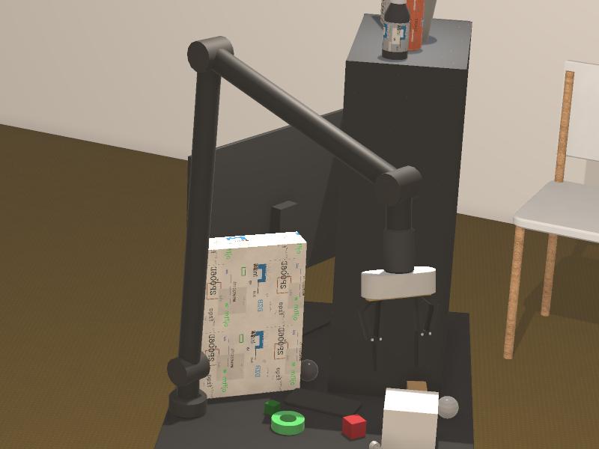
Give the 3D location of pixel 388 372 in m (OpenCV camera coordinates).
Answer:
(0.173, 0.289, 3.239)

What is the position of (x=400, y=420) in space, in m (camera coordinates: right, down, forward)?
(0.185, 0.359, 3.029)

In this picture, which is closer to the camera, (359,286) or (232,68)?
(232,68)

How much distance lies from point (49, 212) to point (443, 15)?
1.617 m

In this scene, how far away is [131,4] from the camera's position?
21.705 ft

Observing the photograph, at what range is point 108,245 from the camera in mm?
5803

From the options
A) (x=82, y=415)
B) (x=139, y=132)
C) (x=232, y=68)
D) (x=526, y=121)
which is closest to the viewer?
(x=232, y=68)

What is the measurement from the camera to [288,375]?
325.7cm

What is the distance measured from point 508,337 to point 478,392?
27.4 cm

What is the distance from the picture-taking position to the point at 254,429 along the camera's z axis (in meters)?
3.107

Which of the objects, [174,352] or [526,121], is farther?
[526,121]

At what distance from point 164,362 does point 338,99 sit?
1757mm

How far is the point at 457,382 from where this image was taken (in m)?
3.335

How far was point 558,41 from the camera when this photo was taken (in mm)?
5901

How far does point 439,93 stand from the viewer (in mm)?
3034

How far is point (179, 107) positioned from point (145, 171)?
0.306 metres

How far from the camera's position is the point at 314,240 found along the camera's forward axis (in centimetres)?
358.9

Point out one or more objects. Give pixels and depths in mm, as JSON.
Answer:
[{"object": "cube", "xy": [272, 407], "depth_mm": 3156}, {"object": "ball", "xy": [448, 407], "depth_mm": 3161}]
